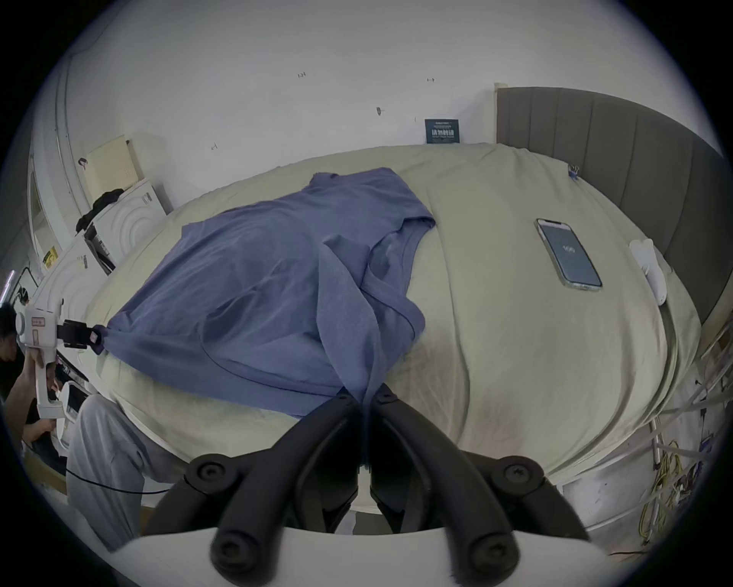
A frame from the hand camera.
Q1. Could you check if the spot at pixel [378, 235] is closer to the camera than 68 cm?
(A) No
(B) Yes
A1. B

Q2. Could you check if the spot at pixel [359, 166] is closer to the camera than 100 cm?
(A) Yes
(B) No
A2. A

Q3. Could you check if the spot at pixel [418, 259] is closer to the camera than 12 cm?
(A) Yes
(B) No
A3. B

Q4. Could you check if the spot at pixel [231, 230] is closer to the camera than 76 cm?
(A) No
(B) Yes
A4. B

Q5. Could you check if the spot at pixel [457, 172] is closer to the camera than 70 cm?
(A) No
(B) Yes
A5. B

